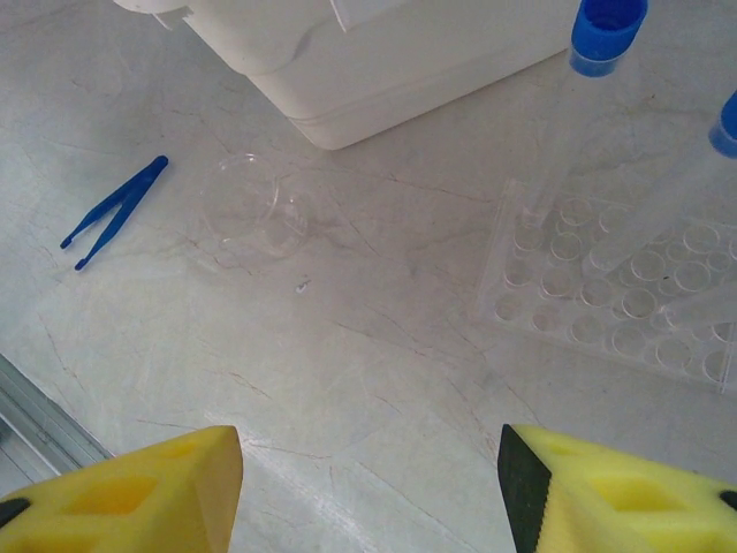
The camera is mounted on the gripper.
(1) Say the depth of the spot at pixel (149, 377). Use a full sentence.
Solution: The distance from the camera to the spot at pixel (149, 377) is 12.1 inches.
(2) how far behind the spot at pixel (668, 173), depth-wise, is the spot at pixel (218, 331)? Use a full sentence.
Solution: The distance from the camera to the spot at pixel (218, 331) exceeds that to the spot at pixel (668, 173) by 2.0 inches.
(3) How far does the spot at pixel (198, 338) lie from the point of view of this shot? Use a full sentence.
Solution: The camera depth at the spot at pixel (198, 338) is 12.0 inches.
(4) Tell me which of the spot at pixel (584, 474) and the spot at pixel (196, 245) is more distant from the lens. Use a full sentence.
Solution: Of the pair the spot at pixel (584, 474) and the spot at pixel (196, 245), the one farther out is the spot at pixel (196, 245).
